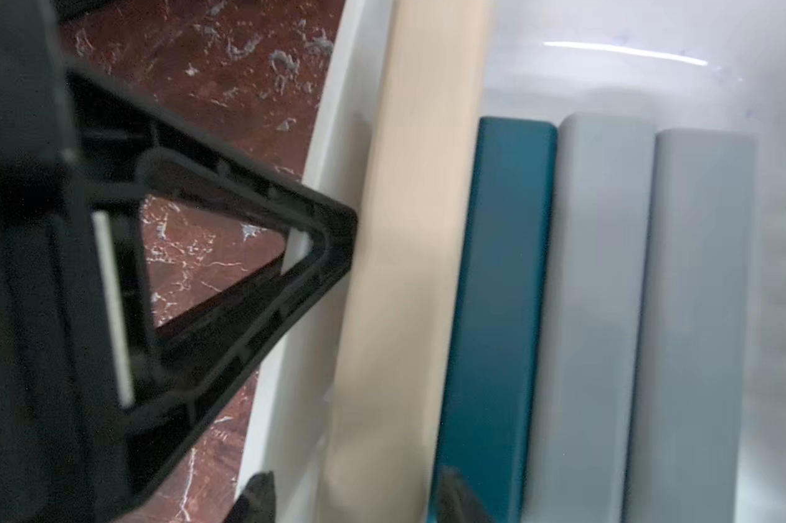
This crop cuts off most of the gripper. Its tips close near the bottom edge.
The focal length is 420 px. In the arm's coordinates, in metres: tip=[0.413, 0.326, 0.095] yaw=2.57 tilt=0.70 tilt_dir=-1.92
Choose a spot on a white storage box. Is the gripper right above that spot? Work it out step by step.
White storage box: at (759, 10)
Where the gripper would land: (358, 489)
Error right in the picture: about 0.124 m
Error up in the picture: about 0.130 m
Picture right, in the arm's axes = (cos(yaw), sin(yaw)) = (cos(2.57), sin(2.57)) = (-0.841, 0.541)
Picture up, in the arm's axes = (-sin(yaw), cos(yaw)) = (-0.541, -0.841)
Move = error right * picture right + error up * picture up = 0.124 * (-0.841, 0.541) + 0.130 * (-0.541, -0.841) = (-0.175, -0.042) m
New position = tip + move = (0.413, 0.326) + (-0.175, -0.042) = (0.238, 0.284) m
Length of the move = sqrt((-0.175)^2 + (-0.042)^2) = 0.180 m
Lined up (within 0.02 m)? 0.180 >= 0.02, so no
